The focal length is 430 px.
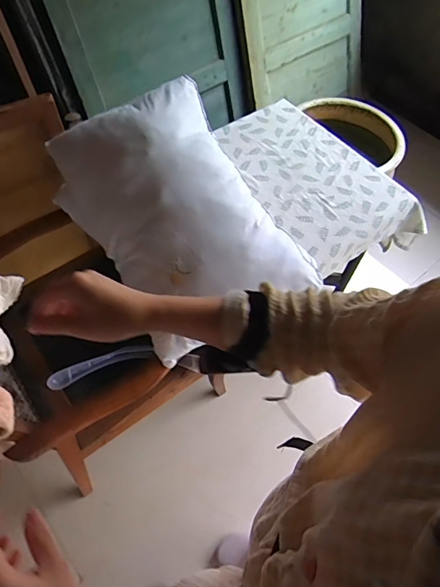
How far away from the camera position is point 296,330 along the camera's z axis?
0.42 m

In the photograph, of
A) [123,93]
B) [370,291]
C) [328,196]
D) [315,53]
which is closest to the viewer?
[370,291]

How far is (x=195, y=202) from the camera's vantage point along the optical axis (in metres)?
0.97

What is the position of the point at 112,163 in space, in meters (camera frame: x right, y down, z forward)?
(-0.255, -0.308, 1.019)

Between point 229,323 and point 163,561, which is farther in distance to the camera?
point 163,561

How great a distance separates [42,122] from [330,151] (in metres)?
0.90

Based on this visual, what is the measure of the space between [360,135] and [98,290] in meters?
1.93

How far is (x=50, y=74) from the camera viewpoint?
1394 millimetres

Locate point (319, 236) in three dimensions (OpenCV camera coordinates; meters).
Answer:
(0.280, -0.160, 1.207)

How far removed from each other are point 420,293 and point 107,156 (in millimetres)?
867

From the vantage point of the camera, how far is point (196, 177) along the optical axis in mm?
1001

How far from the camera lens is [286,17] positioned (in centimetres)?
186.7

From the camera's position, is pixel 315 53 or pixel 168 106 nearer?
pixel 168 106

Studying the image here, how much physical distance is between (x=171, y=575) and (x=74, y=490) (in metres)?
0.39

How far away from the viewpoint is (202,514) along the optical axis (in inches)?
54.19

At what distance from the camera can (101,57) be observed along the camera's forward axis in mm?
1379

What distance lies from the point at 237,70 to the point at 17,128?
964 mm

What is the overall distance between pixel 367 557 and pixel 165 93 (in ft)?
3.67

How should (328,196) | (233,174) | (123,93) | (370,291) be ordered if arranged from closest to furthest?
(370,291) → (233,174) → (328,196) → (123,93)

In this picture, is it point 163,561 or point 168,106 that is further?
point 163,561

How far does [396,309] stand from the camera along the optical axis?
0.34m

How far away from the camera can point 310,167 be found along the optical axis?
1373mm

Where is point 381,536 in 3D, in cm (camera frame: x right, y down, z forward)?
(10.0, 14.9, 26.4)
